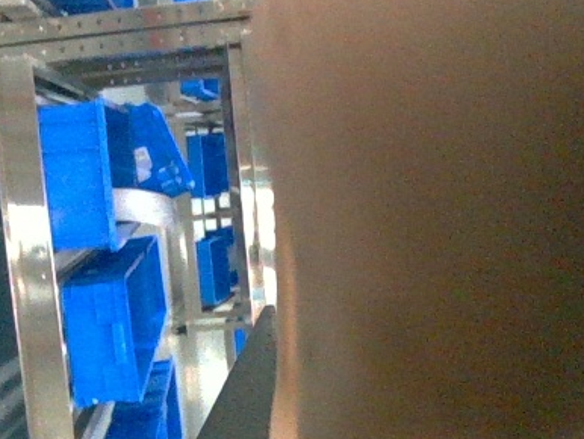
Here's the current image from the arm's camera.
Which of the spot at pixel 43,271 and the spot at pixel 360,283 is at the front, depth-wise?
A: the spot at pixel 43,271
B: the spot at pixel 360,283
B
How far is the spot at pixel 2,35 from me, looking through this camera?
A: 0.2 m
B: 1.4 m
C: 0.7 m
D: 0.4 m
B
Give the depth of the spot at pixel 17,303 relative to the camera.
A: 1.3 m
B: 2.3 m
A
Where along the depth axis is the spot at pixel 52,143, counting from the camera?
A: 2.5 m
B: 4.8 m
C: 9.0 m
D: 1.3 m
D
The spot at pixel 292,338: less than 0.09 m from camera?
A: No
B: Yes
B
